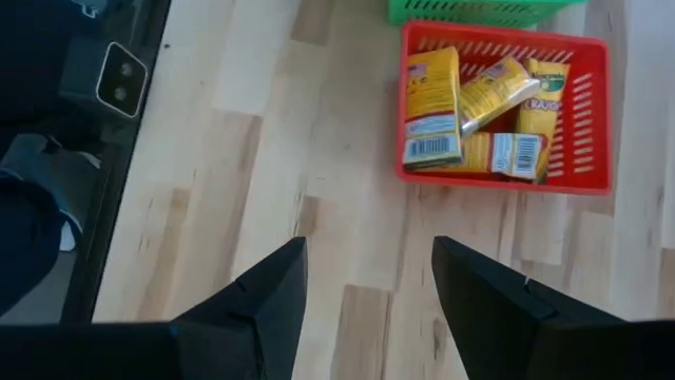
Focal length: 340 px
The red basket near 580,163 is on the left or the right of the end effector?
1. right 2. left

1

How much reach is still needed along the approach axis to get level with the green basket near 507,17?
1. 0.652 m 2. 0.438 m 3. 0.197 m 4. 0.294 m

3

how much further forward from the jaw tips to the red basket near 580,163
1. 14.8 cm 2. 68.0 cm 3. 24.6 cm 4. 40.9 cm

1

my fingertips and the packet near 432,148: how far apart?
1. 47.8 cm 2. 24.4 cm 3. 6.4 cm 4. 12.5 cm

4

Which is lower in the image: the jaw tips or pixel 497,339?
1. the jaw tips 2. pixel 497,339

2

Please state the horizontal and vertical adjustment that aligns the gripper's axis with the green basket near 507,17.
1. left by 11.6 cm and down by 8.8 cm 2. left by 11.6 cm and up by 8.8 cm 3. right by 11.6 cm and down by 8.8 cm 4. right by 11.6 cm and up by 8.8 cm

4

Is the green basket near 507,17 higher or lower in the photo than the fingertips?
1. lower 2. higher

2

